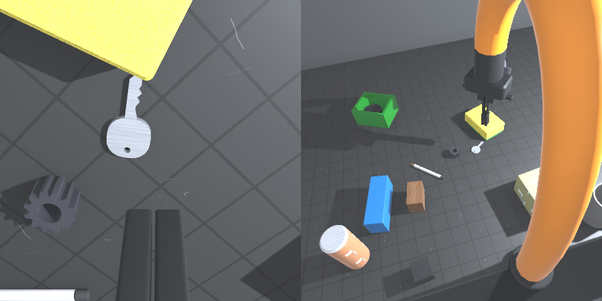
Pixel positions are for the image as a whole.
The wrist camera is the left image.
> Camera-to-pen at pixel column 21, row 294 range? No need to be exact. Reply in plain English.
From the viewpoint of this photo, the pen at pixel column 21, row 294 is 0.28 meters away.
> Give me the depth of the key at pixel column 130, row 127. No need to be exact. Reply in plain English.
The range from the camera to the key at pixel column 130, row 127 is 0.22 meters.
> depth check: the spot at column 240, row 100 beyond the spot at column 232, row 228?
Nope.
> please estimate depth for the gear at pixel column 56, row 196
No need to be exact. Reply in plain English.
Seen from the camera, the gear at pixel column 56, row 196 lies at a depth of 0.22 meters.
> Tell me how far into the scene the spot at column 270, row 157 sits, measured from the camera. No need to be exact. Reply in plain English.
The image puts the spot at column 270, row 157 at a depth of 0.23 meters.
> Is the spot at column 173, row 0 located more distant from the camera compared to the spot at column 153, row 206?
Nope.
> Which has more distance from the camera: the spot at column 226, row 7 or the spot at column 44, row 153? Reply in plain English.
From the camera's viewpoint, the farther of the spot at column 44, row 153 and the spot at column 226, row 7 is the spot at column 44, row 153.
